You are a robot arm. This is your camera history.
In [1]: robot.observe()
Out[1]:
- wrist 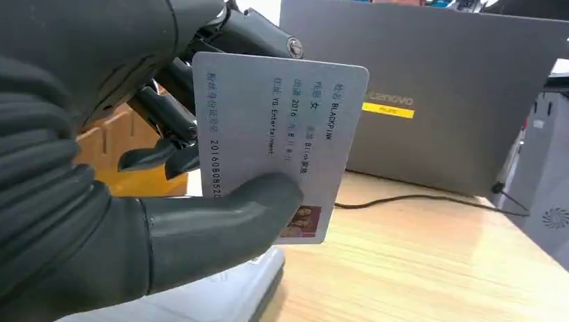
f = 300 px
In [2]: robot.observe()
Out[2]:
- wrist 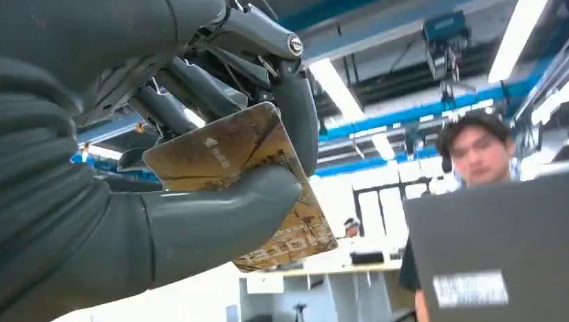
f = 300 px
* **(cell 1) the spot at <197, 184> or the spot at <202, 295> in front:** the spot at <202, 295>
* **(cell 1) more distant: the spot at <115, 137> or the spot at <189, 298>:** the spot at <115, 137>
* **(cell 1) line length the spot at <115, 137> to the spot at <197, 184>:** 0.137 m
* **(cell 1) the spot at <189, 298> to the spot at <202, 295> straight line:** 0.007 m
